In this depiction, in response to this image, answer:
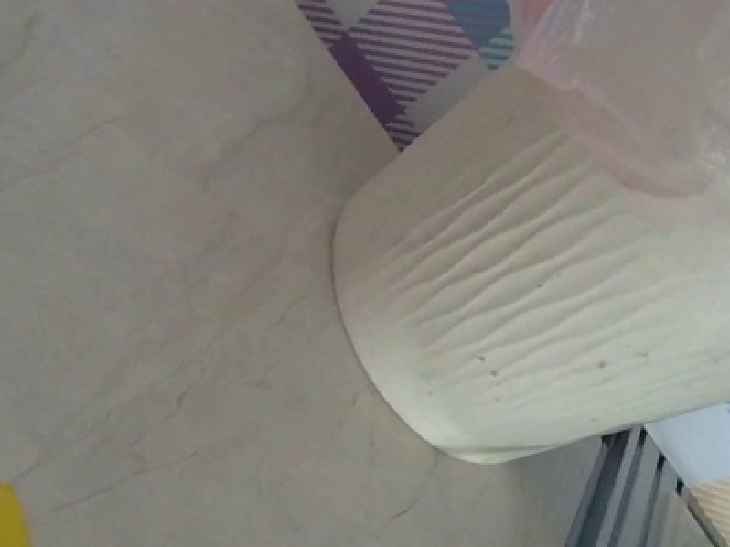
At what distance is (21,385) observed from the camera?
0.30 m

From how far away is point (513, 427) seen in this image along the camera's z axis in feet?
1.36

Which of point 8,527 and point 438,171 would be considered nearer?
point 8,527

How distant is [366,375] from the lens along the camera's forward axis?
441 millimetres

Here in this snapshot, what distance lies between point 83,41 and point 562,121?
0.27 metres

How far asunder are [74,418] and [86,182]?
0.12m

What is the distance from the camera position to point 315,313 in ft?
1.43

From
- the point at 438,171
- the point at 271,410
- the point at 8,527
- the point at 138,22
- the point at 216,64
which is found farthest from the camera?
the point at 216,64

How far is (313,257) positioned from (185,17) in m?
0.18

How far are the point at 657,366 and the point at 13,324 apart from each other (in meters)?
0.29

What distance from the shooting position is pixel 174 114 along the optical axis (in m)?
0.43

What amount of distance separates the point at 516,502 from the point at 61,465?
30.4cm

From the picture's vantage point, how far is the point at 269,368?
392 millimetres

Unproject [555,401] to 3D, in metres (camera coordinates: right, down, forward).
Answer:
(0.102, 0.069, 0.386)

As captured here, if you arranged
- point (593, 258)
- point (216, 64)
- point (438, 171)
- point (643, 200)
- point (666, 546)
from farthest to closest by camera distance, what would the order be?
point (666, 546) → point (216, 64) → point (438, 171) → point (593, 258) → point (643, 200)

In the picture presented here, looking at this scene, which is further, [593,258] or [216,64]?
[216,64]

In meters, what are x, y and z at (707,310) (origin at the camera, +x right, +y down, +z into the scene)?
(0.151, 0.016, 0.313)

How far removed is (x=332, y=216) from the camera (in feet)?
1.60

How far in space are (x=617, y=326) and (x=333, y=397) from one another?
0.534 ft

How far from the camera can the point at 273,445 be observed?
371 mm

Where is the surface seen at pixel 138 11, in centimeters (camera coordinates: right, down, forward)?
(-14.2, -16.4, 44.5)

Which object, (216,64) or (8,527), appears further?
(216,64)

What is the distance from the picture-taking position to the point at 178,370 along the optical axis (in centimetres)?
35.3
